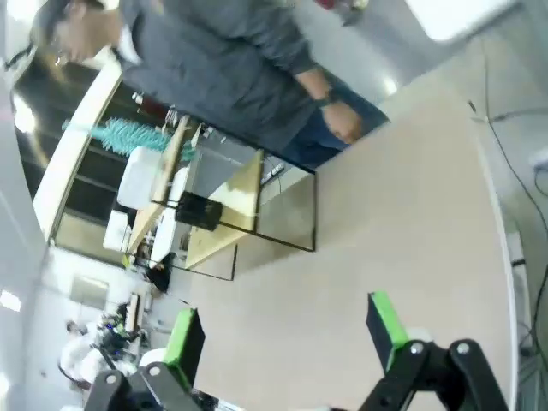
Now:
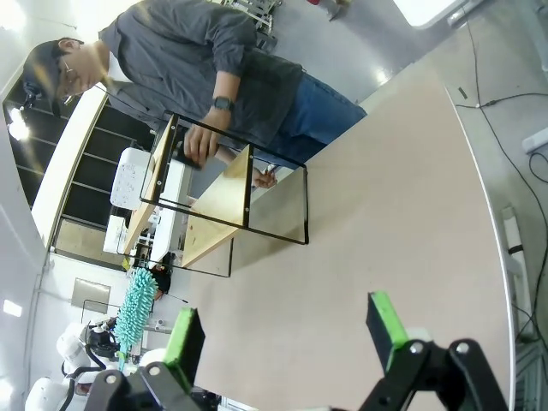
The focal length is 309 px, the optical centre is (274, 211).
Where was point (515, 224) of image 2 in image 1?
[519, 238]
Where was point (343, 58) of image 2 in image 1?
[353, 66]
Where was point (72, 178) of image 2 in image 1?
[75, 172]
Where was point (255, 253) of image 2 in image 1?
[260, 257]
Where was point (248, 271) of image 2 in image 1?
[252, 275]
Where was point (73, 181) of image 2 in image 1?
[76, 176]
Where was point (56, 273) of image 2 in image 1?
[55, 267]
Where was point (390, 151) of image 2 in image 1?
[402, 162]
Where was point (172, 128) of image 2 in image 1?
[184, 128]
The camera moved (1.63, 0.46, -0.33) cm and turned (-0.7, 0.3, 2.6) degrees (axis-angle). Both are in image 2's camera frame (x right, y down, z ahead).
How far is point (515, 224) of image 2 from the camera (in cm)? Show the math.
Match in image 1: (519, 238)
Lens distortion: too large to triangulate
Depth ≈ 95.1 cm
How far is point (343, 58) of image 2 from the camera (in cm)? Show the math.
Match in image 1: (353, 66)
Lens distortion: too large to triangulate
Depth ≈ 229.6 cm
